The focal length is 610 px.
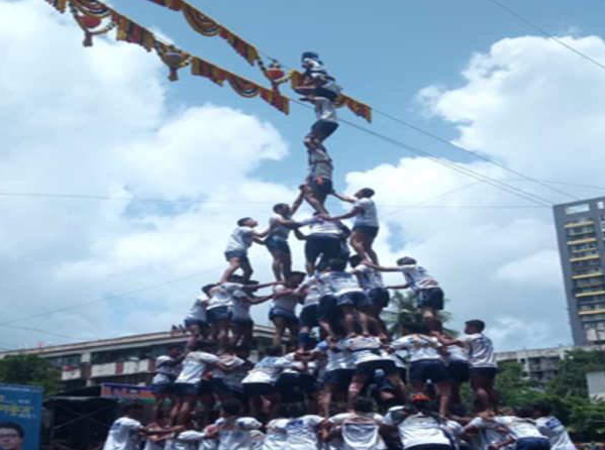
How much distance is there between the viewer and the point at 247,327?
40.7 feet

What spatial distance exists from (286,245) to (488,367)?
206 inches

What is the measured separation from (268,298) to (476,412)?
15.2 ft

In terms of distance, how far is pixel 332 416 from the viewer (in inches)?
365

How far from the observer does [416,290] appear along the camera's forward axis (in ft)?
36.1

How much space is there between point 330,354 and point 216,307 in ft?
9.83

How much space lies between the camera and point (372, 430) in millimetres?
8428

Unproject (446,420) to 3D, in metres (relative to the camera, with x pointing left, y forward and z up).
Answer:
(-2.12, 8.86, -2.87)

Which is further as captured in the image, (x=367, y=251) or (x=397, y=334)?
(x=397, y=334)

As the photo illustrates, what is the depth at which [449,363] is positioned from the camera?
32.2ft

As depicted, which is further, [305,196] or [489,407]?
[305,196]

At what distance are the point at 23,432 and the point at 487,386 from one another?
12471 mm

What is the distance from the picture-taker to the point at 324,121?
44.5 feet

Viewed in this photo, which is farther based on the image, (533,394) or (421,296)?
(533,394)

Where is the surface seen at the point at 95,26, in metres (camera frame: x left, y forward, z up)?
(4.45, 13.17, 4.27)

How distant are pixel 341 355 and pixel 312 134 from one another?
219 inches

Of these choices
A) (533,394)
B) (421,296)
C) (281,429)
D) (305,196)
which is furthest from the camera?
(533,394)

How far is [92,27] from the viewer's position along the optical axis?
13.1m

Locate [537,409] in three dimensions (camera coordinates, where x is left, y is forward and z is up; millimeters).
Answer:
(-3259, 8324, -2552)

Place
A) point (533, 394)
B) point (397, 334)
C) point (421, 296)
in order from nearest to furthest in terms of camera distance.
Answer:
1. point (421, 296)
2. point (397, 334)
3. point (533, 394)

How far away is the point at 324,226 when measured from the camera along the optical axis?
12.1m

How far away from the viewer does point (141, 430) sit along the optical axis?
10568 mm

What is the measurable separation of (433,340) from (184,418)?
4.67 m
